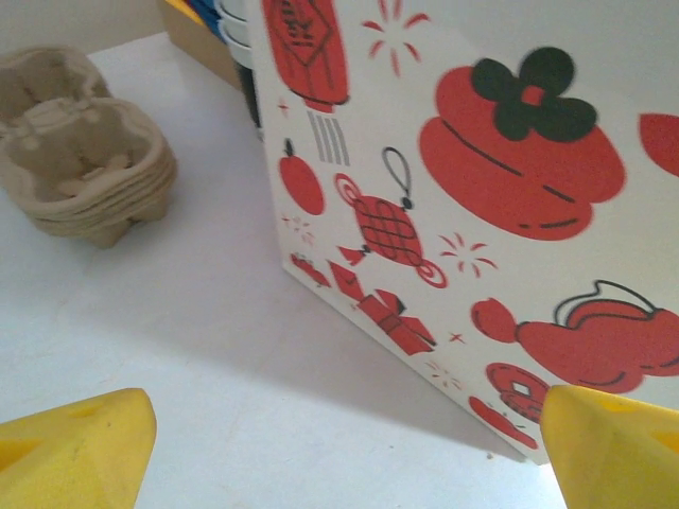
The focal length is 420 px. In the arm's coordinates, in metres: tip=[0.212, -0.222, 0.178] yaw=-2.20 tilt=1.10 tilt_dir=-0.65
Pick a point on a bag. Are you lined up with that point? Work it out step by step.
Bag: pixel (446, 159)
Spot straight below the gripper: (337, 503)
Error right in the picture ≈ 0.032 m
Error up in the picture ≈ 0.074 m
Picture right, in the arm's axes = (cos(yaw), sin(yaw)) = (cos(-2.20), sin(-2.20)) = (-0.589, -0.808)
Picture up, in the arm's axes = (-sin(yaw), cos(yaw)) = (0.808, -0.589)
Move = error right × picture right + error up × picture up = 0.032 × (-0.589, -0.808) + 0.074 × (0.808, -0.589) = (0.041, -0.069) m
New position = tip + move = (0.212, -0.222) + (0.041, -0.069) = (0.253, -0.291) m
Length of the move = √(0.041² + (-0.069)²) = 0.080 m
Lined up (within 0.02 m)? 0.080 ≥ 0.02, so no
